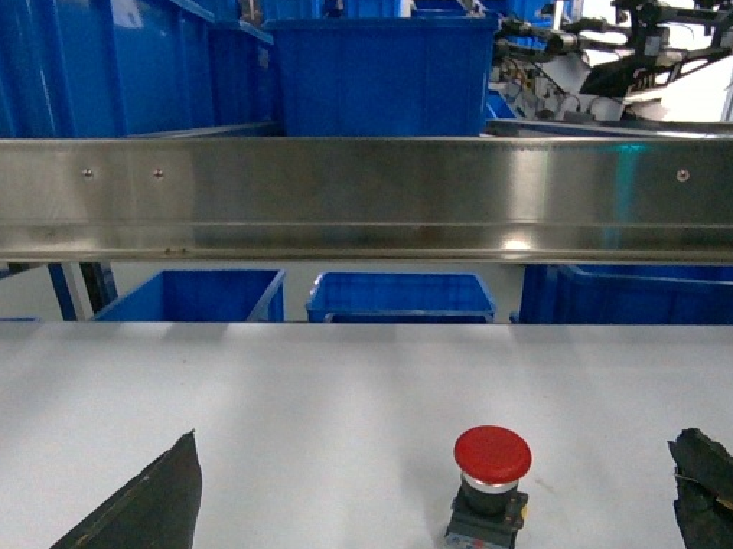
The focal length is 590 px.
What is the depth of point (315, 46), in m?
0.841
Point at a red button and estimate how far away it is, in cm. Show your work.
Location: (491, 453)
Edge pixels: (455, 454), (530, 454)
Size in pixels = 530 − 455 = 75 px
Real size ≈ 3.7 cm
Distance = focal length × real size / size in pixels = 590 × 3.7 / 75 = 29.1 cm
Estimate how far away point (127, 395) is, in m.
0.450
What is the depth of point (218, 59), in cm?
81.6
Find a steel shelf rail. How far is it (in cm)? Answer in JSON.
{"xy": [328, 196], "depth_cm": 44.9}
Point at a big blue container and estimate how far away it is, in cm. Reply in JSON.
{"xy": [562, 294], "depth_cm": 83.0}
